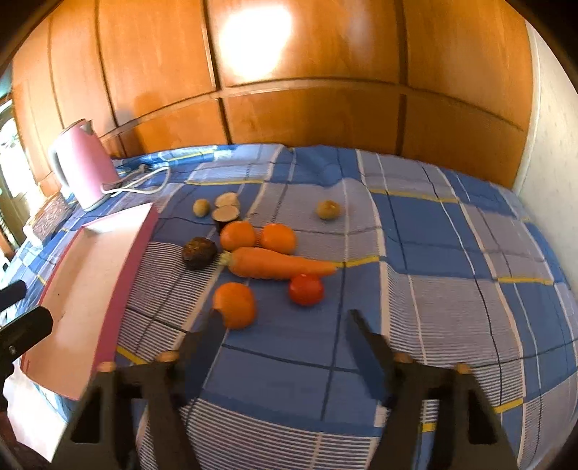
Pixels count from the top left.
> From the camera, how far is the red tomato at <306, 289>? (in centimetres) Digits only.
18.6
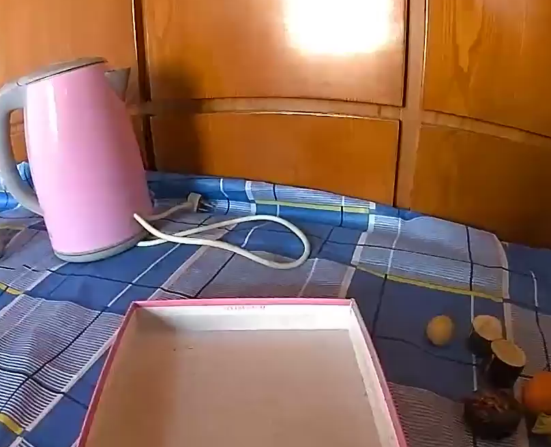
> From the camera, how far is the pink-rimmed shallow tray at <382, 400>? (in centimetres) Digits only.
24.3
